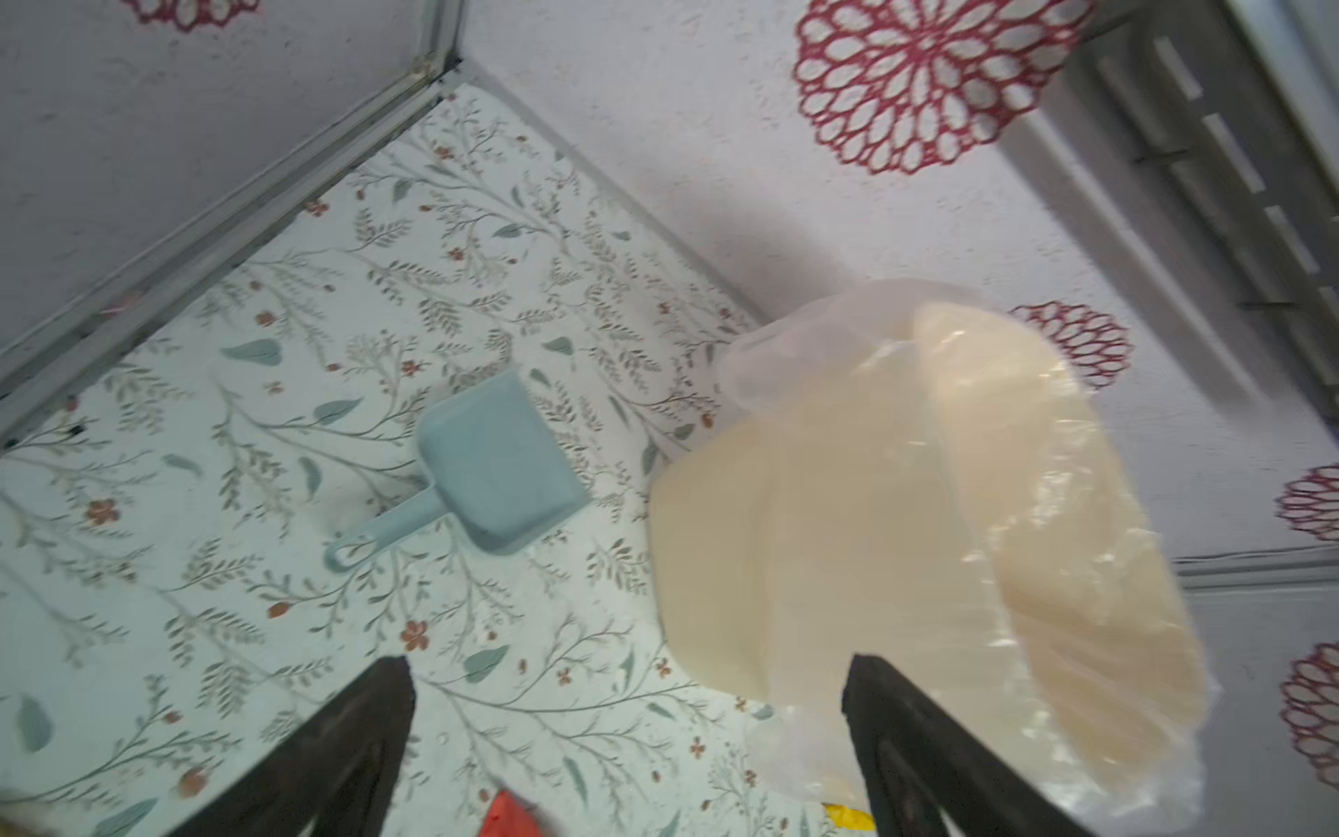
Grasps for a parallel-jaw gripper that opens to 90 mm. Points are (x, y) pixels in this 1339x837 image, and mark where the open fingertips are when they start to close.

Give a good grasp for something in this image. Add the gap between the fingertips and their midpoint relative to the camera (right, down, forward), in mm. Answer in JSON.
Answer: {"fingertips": [[372, 500], [437, 545]], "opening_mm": 51, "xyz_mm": [-154, 69, 324]}

